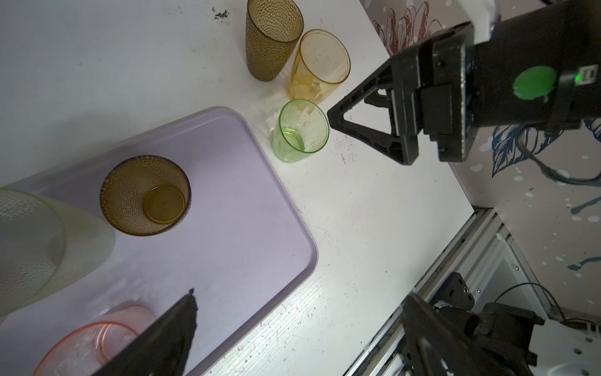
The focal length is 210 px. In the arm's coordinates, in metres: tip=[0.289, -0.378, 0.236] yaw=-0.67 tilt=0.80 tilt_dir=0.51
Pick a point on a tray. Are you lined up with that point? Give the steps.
Tray: at (238, 252)
Where the gripper would land if it went straight down: (239, 264)
Error right in the picture ~ -0.001 m
Error up in the picture ~ 0.014 m
Picture right, in the arm's axes = (cos(yaw), sin(yaw)) = (cos(-0.67), sin(-0.67)) = (0.784, -0.621)
Picture up, in the arm's axes = (-sin(yaw), cos(yaw)) = (0.621, 0.784)
Move = error right * picture right + error up * picture up = -0.001 * (0.784, -0.621) + 0.014 * (0.621, 0.784) = (0.008, 0.012) m
Goal = tip + move = (0.289, -0.378) + (0.008, 0.012) = (0.297, -0.366) m
Distance to move = sqrt(0.008**2 + 0.012**2) = 0.014 m
Lined up (within 0.02 m)? 0.014 < 0.02, so yes
